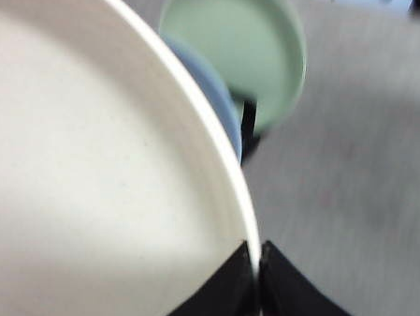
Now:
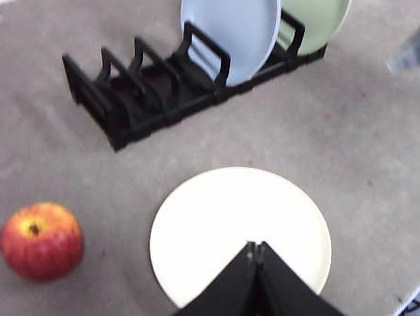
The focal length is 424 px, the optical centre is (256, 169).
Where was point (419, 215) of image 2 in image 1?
out of view
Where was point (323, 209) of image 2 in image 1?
out of view
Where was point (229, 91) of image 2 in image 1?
hidden
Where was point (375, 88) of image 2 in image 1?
[355, 138]
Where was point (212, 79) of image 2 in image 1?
hidden
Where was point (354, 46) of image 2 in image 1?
[304, 90]
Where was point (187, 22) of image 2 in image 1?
hidden
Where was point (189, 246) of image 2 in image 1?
out of view
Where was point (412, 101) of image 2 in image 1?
[403, 138]
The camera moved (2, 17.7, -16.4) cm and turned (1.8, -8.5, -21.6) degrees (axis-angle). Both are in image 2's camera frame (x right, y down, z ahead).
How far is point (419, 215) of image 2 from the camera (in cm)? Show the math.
Match in image 1: out of view, so can't triangulate
Depth by eye ~ 55.6 cm
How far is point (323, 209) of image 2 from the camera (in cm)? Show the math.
Match in image 1: out of view, so can't triangulate
Depth by eye ~ 54.4 cm
